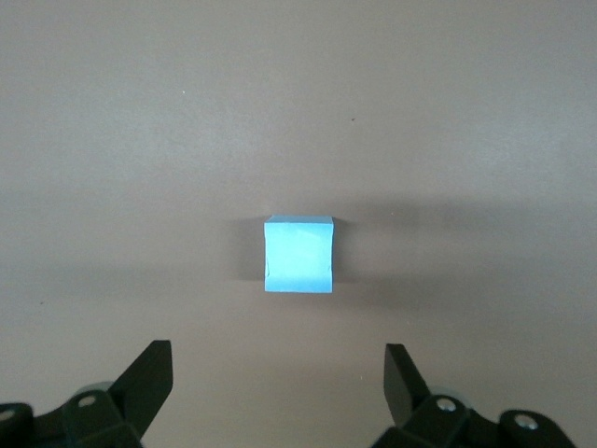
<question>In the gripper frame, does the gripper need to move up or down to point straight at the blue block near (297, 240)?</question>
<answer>up</answer>
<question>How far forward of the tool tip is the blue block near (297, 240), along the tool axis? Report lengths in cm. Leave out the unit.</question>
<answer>15.1</answer>
